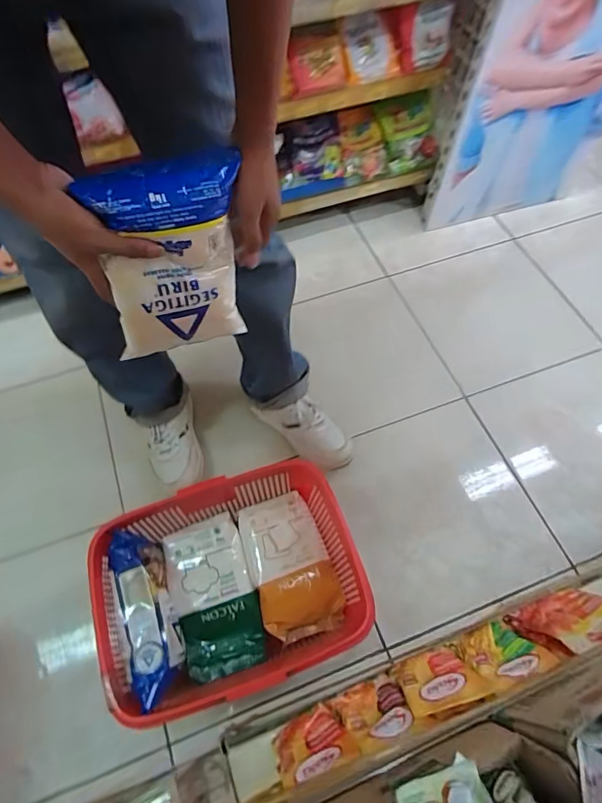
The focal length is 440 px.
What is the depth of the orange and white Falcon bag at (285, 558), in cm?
74.0
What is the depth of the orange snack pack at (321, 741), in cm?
56.0
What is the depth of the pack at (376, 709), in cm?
57.1
